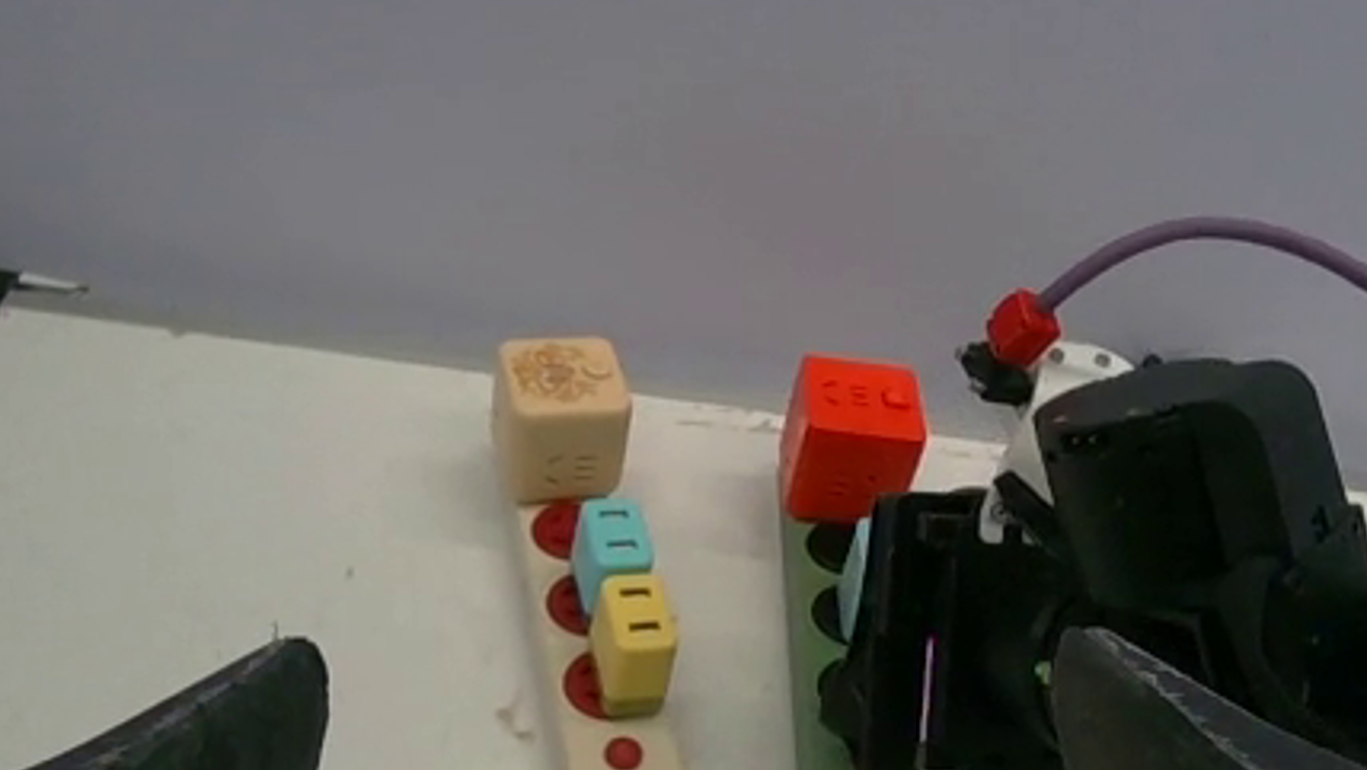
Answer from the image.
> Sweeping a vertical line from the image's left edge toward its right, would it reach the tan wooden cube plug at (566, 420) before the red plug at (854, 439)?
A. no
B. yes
B. yes
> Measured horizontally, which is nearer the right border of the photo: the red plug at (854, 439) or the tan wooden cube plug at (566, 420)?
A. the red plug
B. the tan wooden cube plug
A. the red plug
